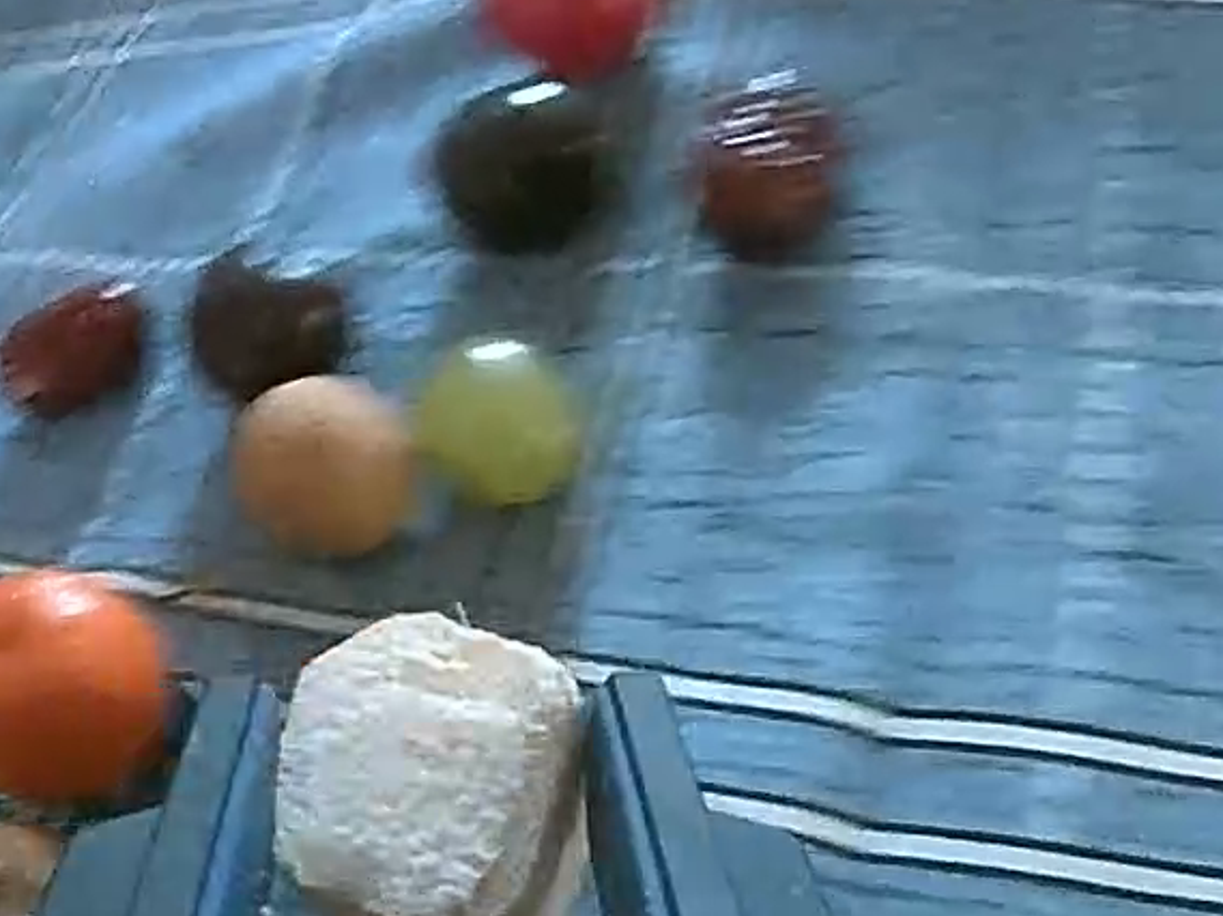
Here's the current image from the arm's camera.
- For the longest reach from an image edge to the tan round fruit at <325, 456>, should the arm enter from the left or right edge?
- right
- If you cut the picture in two and binned the half without the tan round fruit at <325, 456>, which half, left or right, did you bin?
- right
